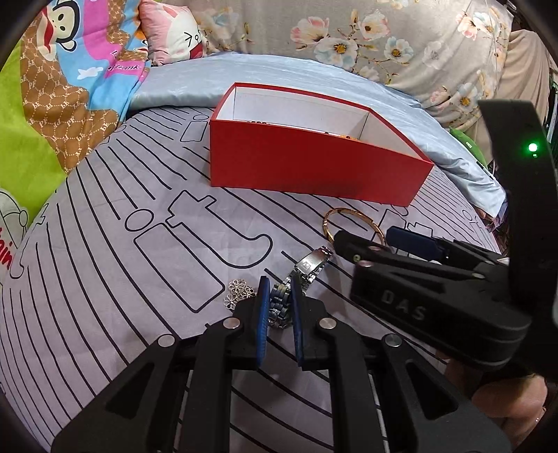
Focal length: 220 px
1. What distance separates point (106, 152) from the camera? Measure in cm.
20.3 centimetres
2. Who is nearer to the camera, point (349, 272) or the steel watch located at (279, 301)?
the steel watch located at (279, 301)
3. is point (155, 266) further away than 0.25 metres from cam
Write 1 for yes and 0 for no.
0
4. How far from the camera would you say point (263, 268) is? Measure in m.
0.145 metres
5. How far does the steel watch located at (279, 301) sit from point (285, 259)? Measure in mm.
36 millimetres
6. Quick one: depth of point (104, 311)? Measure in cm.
9.6 centimetres
